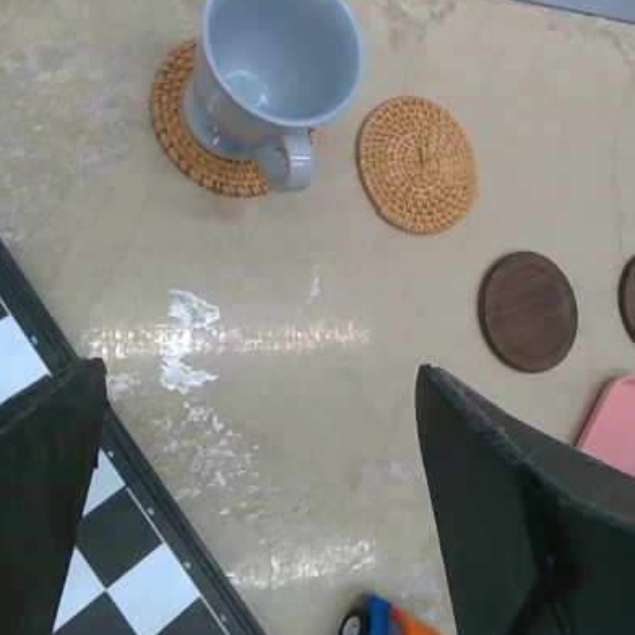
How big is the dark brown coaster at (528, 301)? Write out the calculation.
True size ≈ 8.8 cm
Edge pixels: (528, 252), (528, 371)
Apparent size = 371 - 252 = 119 px
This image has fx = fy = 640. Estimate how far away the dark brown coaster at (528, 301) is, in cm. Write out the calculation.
Depth = focal length · true size / apparent size = 640 · 8.8 / 119 = 47.3 cm
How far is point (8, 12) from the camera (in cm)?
36.2
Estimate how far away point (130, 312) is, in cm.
36.3
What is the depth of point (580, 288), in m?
0.497
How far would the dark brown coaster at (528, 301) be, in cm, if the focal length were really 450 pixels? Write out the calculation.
Depth = focal length · true size / apparent size = 450 · 8.8 / 119 = 33.3 cm
